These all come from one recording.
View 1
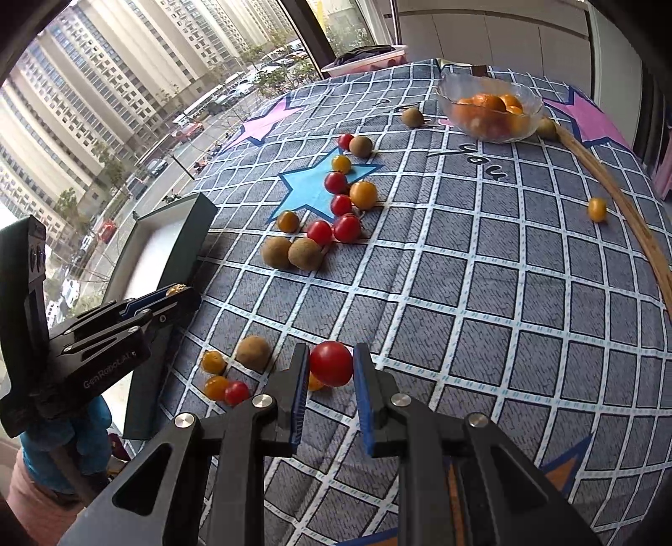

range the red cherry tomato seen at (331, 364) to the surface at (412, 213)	5.7 inches
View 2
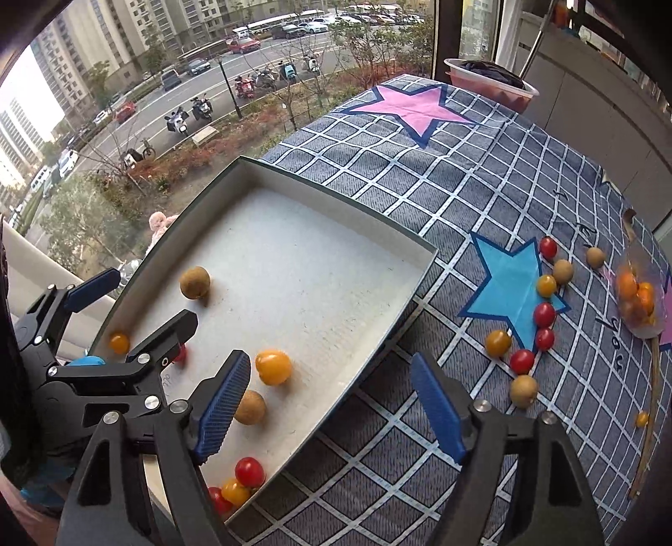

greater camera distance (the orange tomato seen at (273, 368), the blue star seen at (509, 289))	The blue star
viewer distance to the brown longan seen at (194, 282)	7.5 inches
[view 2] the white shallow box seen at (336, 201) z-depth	7.6 inches
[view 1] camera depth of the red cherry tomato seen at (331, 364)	4.4 inches
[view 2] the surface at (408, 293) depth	7.3 inches
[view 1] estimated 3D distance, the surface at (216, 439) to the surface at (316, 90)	24.1 inches
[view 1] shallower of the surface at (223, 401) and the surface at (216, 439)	The surface at (216, 439)
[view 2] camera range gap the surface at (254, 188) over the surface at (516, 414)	3.8 inches
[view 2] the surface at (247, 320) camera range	7.6 inches
